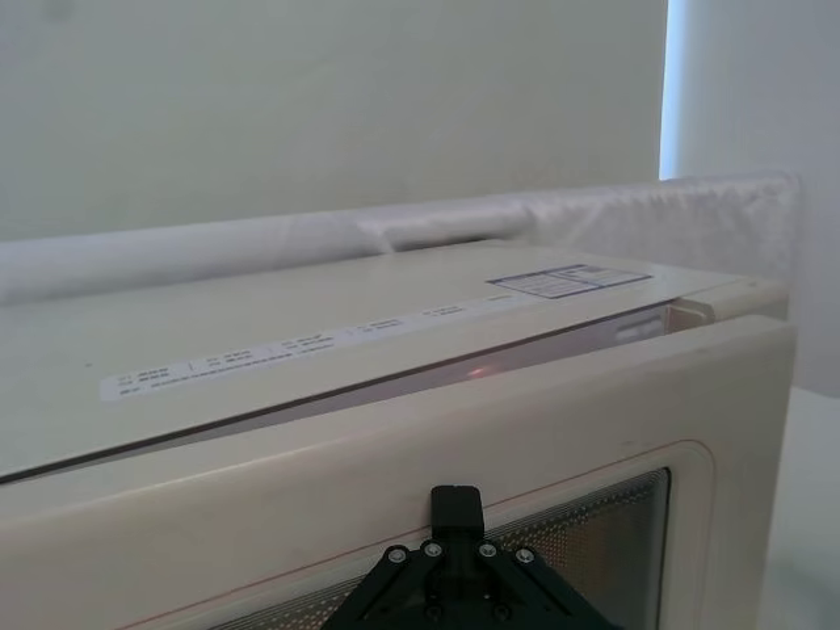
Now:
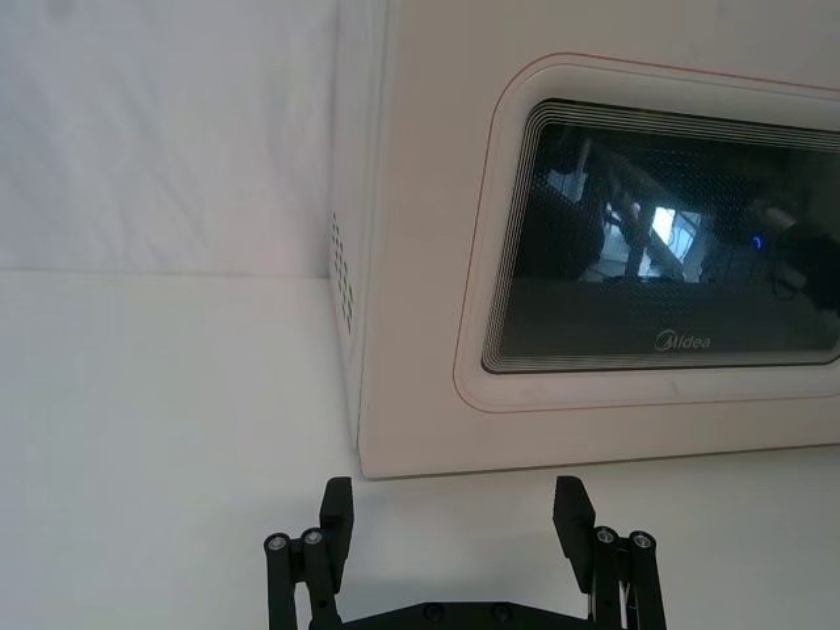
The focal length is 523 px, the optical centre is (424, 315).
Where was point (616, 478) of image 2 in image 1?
out of view
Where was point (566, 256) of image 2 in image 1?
out of view
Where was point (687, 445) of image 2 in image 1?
out of view
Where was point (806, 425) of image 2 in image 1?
out of view
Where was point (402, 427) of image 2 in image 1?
out of view
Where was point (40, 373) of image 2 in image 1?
out of view
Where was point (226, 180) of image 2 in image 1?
out of view
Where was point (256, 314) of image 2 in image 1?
out of view
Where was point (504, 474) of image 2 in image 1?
out of view
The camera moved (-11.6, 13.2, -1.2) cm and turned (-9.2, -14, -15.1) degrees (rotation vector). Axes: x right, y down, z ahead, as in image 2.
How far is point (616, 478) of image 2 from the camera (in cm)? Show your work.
Same point in image 1: out of view, so can't triangulate
Depth: about 29.1 cm
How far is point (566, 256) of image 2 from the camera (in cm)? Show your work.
Same point in image 1: out of view, so can't triangulate
Depth: about 23.5 cm
